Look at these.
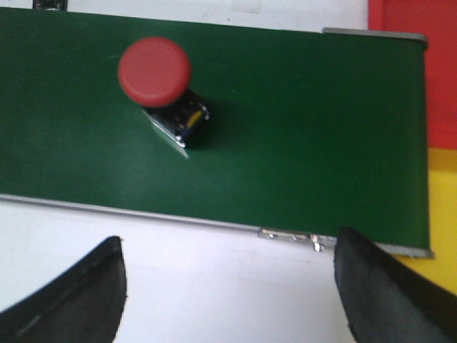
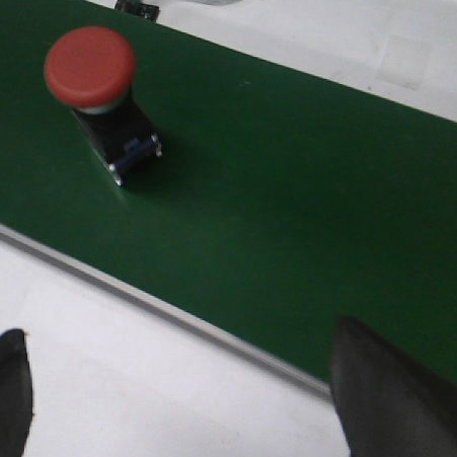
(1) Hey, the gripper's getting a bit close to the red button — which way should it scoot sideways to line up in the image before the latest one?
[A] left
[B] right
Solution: A
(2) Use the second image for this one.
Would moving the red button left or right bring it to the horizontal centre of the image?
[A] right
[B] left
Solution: A
